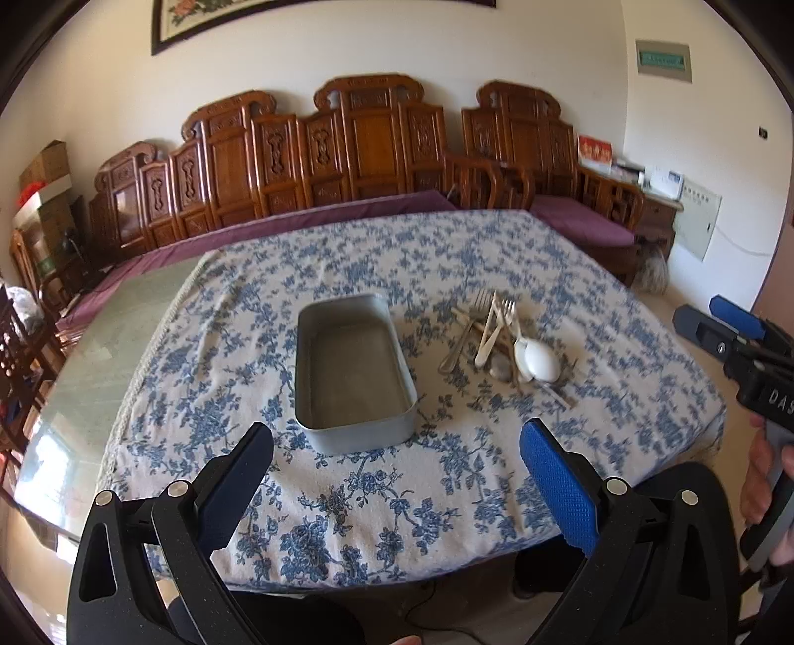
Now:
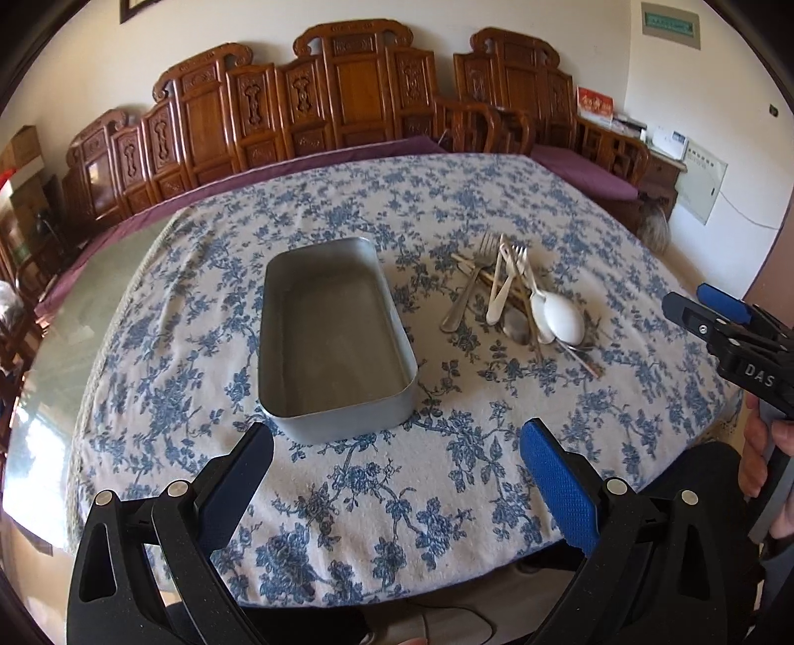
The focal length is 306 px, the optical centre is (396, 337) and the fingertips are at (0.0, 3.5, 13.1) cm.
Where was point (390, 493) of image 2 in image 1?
[393, 493]
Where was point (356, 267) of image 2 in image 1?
[371, 319]
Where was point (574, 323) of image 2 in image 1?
[551, 365]
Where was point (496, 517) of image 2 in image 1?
[477, 515]
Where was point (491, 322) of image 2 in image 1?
[479, 364]
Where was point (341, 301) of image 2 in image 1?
[358, 346]
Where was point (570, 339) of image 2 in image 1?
[547, 377]
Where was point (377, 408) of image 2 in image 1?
[384, 427]
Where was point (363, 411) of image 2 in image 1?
[373, 429]
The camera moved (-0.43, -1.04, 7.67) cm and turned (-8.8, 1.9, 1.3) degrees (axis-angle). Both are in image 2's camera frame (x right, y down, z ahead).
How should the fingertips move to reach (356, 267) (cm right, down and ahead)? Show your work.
In image 1: (371, 319)
Lens distortion: small
Corrected for the turn = (371, 319) rotated by (8.8, -1.9, -1.3) degrees = (359, 272)
Parallax in y = 272 - 267 = 5 px, too small to triangulate
Depth ~ 36.0 cm
Right of the camera ~ -4.9 cm
Down from the camera ~ -8.4 cm
From the fingertips = (right, down, depth) - fingertips = (-4.9, -8.4, 36.0) - (0.0, 3.5, 13.1) = (-4.9, -11.9, 22.9) cm
Between the fingers? no
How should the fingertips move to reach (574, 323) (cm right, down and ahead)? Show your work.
In image 1: (551, 365)
Lens distortion: too large to triangulate
Depth ~ 28.2 cm
Right of the camera ~ 18.7 cm
Down from the camera ~ -1.5 cm
From the fingertips = (right, down, depth) - fingertips = (18.7, -1.5, 28.2) - (0.0, 3.5, 13.1) = (18.7, -5.0, 15.1) cm
Between the fingers? no
